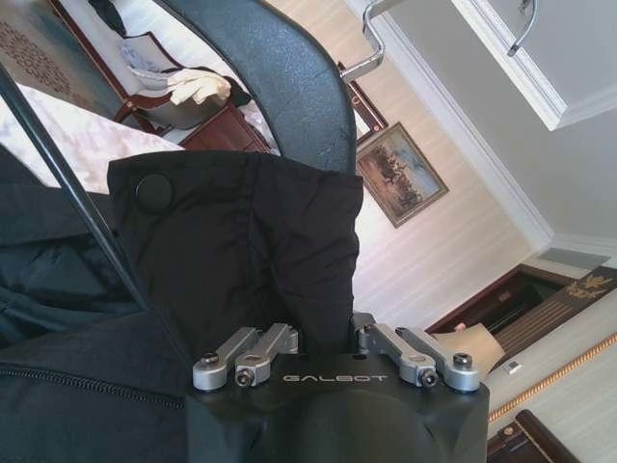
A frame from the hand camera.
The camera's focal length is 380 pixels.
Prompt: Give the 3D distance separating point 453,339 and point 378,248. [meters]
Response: approx. 1.5 meters

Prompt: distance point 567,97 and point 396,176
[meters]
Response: approx. 1.5 meters

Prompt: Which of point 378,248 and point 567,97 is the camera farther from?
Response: point 378,248

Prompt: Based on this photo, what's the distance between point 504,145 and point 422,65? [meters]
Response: approx. 1.1 meters

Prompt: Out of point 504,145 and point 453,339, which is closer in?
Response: point 453,339

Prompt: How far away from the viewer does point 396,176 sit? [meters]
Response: approx. 3.6 meters

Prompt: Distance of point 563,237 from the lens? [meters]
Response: approx. 3.4 meters

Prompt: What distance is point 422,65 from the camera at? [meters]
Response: approx. 3.5 meters

